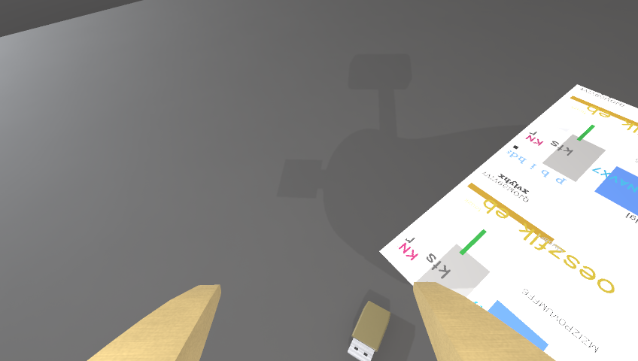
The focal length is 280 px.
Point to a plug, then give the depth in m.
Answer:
(369, 332), 0.173 m

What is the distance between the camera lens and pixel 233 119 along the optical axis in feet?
1.04

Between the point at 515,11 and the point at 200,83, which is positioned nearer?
the point at 200,83

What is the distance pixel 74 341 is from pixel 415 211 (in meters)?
0.26

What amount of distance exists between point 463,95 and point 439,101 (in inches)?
1.13

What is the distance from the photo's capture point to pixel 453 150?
26.4 cm

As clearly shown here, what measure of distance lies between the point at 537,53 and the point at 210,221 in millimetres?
421

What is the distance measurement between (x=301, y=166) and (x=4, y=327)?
0.821 feet

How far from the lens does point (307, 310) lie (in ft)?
0.63

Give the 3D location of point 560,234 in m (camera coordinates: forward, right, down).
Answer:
(0.207, 0.179, 0.040)

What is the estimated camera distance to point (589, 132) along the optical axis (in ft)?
0.86

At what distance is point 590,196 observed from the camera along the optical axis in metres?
0.22

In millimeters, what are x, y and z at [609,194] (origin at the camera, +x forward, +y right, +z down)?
(223, 231, 11)

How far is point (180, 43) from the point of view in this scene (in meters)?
0.44

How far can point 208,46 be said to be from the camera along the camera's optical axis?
1.404 feet

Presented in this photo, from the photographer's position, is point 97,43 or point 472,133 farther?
point 97,43

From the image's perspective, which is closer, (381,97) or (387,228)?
(387,228)

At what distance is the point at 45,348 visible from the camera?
191mm
